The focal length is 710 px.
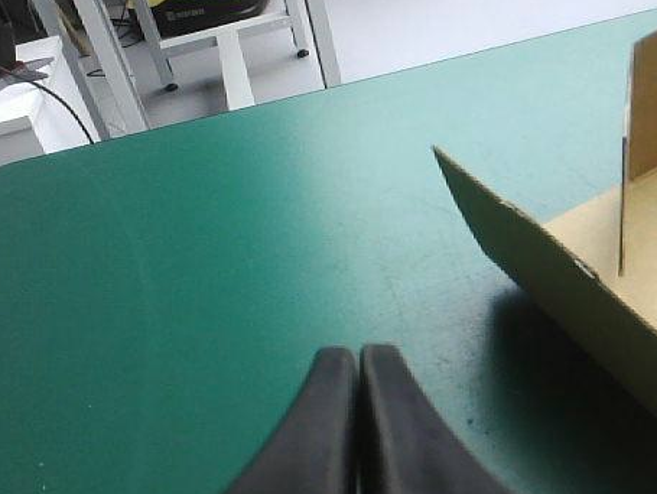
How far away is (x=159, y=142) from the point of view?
603 millimetres

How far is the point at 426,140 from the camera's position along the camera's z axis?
0.543 metres

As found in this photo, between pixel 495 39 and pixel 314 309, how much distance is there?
2.365 meters

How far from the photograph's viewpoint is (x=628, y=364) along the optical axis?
12.06 inches

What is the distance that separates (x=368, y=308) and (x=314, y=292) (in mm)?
37

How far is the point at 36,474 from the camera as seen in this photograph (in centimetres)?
35.1

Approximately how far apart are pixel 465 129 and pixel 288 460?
0.492 meters

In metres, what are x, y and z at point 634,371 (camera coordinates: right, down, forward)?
(0.129, 0.053, 0.302)

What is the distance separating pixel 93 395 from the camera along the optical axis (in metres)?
0.386

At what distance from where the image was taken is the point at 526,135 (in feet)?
1.739

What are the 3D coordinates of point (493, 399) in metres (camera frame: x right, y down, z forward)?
(0.079, 0.073, 0.344)

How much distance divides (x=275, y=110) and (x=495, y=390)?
356 mm

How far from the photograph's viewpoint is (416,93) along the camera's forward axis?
0.609 meters

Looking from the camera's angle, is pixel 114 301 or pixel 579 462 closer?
pixel 579 462

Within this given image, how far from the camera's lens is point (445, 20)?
2782 mm

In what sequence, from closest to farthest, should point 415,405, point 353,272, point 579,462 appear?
point 415,405 < point 579,462 < point 353,272

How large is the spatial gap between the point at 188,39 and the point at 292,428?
9.823 ft

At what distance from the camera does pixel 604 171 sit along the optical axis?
479 millimetres

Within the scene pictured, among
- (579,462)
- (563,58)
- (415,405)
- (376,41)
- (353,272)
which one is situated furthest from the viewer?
(376,41)

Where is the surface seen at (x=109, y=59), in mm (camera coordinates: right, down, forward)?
(-552, -473, 1804)

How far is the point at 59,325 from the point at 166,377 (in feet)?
0.293

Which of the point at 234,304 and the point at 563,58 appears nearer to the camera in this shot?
the point at 234,304
